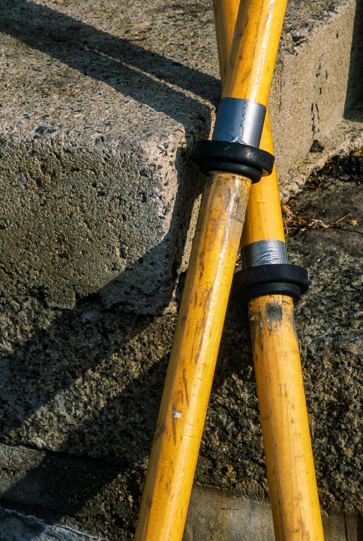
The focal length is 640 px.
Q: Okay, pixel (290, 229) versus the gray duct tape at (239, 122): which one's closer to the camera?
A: The gray duct tape at (239, 122)
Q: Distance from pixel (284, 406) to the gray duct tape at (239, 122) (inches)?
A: 11.4 in
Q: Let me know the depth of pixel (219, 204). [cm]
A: 64.1 cm
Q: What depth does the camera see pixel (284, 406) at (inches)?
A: 24.9 in
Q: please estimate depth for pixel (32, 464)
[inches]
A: 34.0 in
